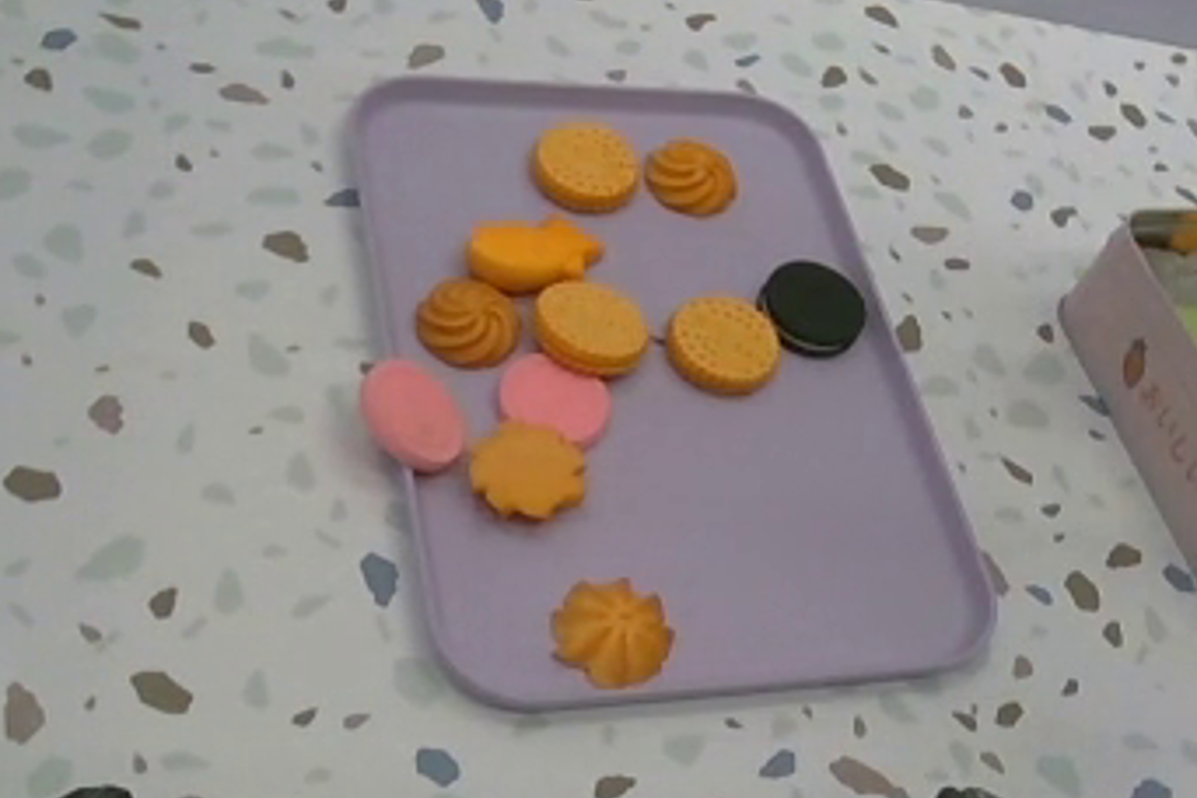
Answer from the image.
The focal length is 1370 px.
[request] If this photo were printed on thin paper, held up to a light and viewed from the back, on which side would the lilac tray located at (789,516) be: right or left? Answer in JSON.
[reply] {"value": "left"}
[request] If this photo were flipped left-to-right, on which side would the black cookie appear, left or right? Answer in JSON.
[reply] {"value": "left"}
